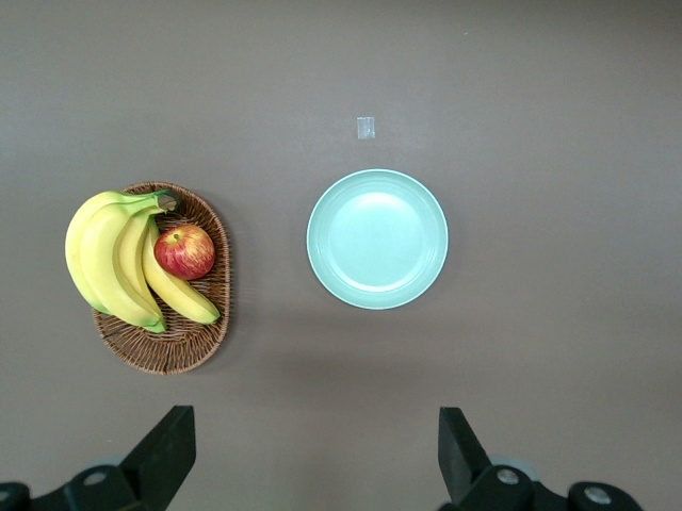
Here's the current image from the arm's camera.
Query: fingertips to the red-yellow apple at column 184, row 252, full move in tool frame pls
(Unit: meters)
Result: Move 0.203 meters left, 0.038 meters up and 0.389 meters forward.
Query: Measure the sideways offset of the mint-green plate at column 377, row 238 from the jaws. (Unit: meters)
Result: Estimate: 0.058 meters right.
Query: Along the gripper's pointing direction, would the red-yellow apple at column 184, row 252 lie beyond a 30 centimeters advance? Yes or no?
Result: yes
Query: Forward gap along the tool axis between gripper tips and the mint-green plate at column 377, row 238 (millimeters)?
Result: Roughly 441 millimeters.
